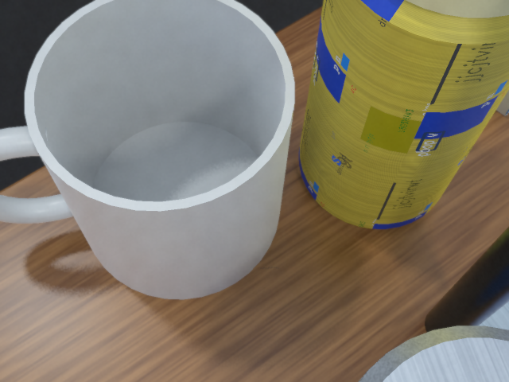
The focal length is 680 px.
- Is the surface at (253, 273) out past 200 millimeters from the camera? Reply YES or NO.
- YES
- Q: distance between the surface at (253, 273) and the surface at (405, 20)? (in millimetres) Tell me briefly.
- Around 140 millimeters, point to point.
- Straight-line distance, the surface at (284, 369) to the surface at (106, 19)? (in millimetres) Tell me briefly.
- Around 148 millimeters, point to point.
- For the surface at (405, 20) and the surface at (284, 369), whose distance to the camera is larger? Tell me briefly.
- Farther: the surface at (284, 369)
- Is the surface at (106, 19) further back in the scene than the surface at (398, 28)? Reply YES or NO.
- YES
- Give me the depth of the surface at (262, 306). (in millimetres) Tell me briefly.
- 279 millimeters, roughly.
